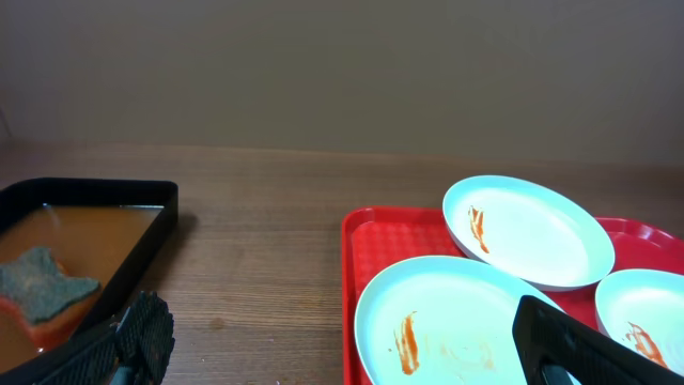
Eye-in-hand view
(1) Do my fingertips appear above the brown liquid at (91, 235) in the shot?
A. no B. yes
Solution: A. no
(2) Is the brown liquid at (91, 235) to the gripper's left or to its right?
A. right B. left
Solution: B. left
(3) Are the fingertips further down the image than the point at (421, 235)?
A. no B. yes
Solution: B. yes
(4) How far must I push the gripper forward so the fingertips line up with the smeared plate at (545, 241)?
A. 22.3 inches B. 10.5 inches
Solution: B. 10.5 inches
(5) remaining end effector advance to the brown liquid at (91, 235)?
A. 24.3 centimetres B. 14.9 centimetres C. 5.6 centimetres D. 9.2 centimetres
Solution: A. 24.3 centimetres
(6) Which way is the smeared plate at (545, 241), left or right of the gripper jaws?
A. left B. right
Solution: B. right
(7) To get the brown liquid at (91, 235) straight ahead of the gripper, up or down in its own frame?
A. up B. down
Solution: B. down
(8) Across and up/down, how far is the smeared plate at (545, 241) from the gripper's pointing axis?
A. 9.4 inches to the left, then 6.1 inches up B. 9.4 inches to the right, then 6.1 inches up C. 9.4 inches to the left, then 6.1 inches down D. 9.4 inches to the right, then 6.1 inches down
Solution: D. 9.4 inches to the right, then 6.1 inches down
